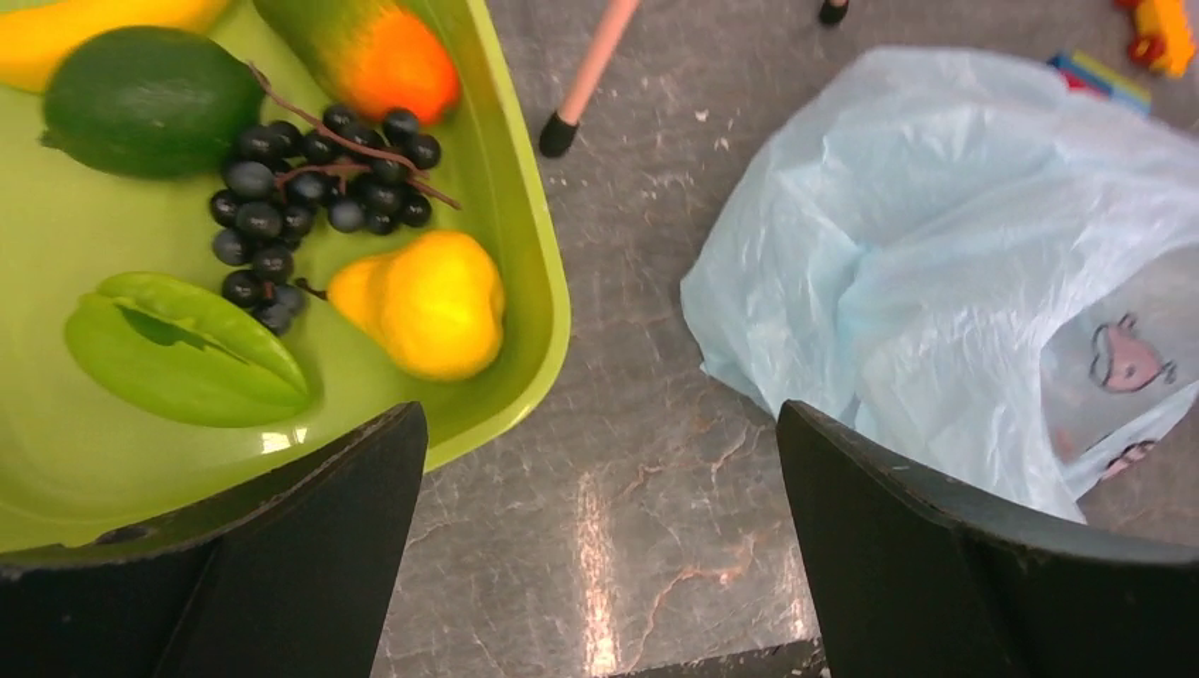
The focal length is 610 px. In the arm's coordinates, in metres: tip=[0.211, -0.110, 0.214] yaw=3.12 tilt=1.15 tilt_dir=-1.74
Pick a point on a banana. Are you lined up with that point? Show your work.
Banana: at (43, 31)
Where the gripper would land, going straight down: (487, 461)
Error right in the image: about -0.215 m
Error up in the image: about 0.185 m
Image right, in the arm's axes = (cos(yaw), sin(yaw)) = (cos(3.12), sin(3.12)) = (-1.000, 0.022)
Image up, in the arm's axes = (-sin(yaw), cos(yaw)) = (-0.022, -1.000)
Move = error right * image right + error up * image up = -0.215 * (-1.000, 0.022) + 0.185 * (-0.022, -1.000) = (0.211, -0.190) m
New position = tip + move = (0.211, -0.110) + (0.211, -0.190) = (0.422, -0.300) m
Distance to move = sqrt(0.211^2 + (-0.190)^2) = 0.284 m
Lined up (within 0.02 m)? 0.284 >= 0.02, so no
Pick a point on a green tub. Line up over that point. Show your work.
Green tub: at (106, 465)
Where the gripper would land, going straight down: (487, 461)
Error right in the image: about -0.174 m
Error up in the image: about -0.006 m
Image right, in the arm's axes = (cos(yaw), sin(yaw)) = (cos(3.12), sin(3.12)) = (-1.000, 0.022)
Image up, in the arm's axes = (-sin(yaw), cos(yaw)) = (-0.022, -1.000)
Move = error right * image right + error up * image up = -0.174 * (-1.000, 0.022) + (-0.006) * (-0.022, -1.000) = (0.174, 0.002) m
New position = tip + move = (0.211, -0.110) + (0.174, 0.002) = (0.385, -0.108) m
Distance to move = sqrt(0.174^2 + 0.002^2) = 0.174 m
Lined up already (within 0.02 m)? 0.174 >= 0.02, so no
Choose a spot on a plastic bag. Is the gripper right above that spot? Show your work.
Plastic bag: at (938, 283)
Where the gripper would land, going straight down: (487, 461)
Error right in the image: about 0.178 m
Error up in the image: about 0.074 m
Image right, in the arm's axes = (cos(yaw), sin(yaw)) = (cos(3.12), sin(3.12)) = (-1.000, 0.022)
Image up, in the arm's axes = (-sin(yaw), cos(yaw)) = (-0.022, -1.000)
Move = error right * image right + error up * image up = 0.178 * (-1.000, 0.022) + 0.074 * (-0.022, -1.000) = (-0.180, -0.070) m
New position = tip + move = (0.211, -0.110) + (-0.180, -0.070) = (0.031, -0.180) m
Distance to move = sqrt((-0.180)^2 + (-0.070)^2) = 0.193 m
Lined up (within 0.02 m)? 0.193 >= 0.02, so no
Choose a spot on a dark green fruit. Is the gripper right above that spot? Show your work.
Dark green fruit: at (151, 102)
Where the gripper would land, going straight down: (487, 461)
Error right in the image: about -0.160 m
Error up in the image: about 0.146 m
Image right, in the arm's axes = (cos(yaw), sin(yaw)) = (cos(3.12), sin(3.12)) = (-1.000, 0.022)
Image up, in the arm's axes = (-sin(yaw), cos(yaw)) = (-0.022, -1.000)
Move = error right * image right + error up * image up = -0.160 * (-1.000, 0.022) + 0.146 * (-0.022, -1.000) = (0.157, -0.150) m
New position = tip + move = (0.211, -0.110) + (0.157, -0.150) = (0.368, -0.260) m
Distance to move = sqrt(0.157^2 + (-0.150)^2) = 0.217 m
Lined up (within 0.02 m)? 0.217 >= 0.02, so no
